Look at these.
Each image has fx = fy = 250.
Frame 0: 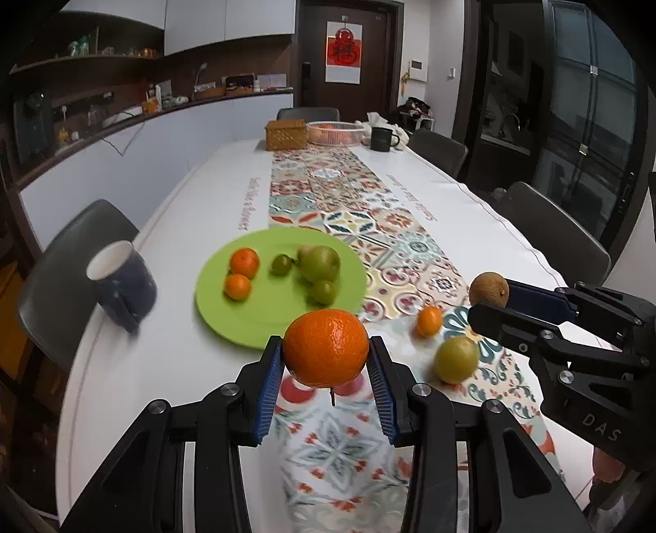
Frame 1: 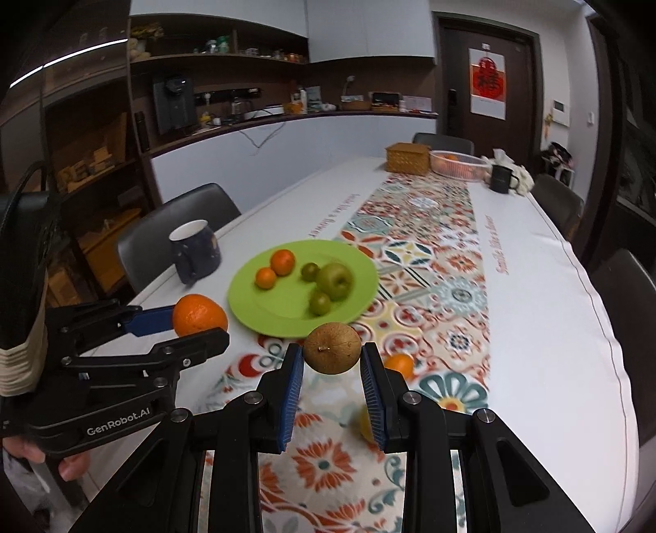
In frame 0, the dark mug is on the left.
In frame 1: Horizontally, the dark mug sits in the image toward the left.
